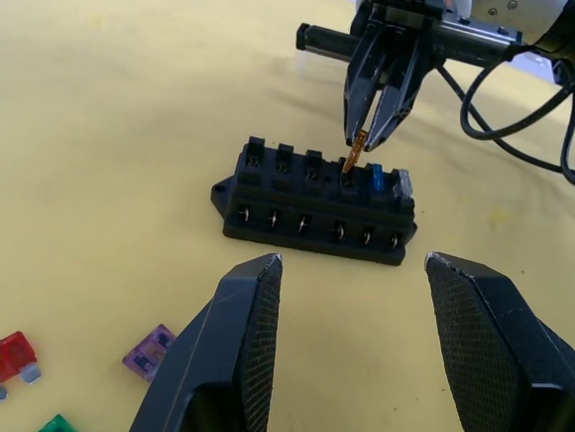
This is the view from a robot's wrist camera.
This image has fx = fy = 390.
[INFO] true width of the black fuse box at column 287, row 199 (cm): 4.8
[INFO] the black fuse box at column 287, row 199 long side (cm): 10.7
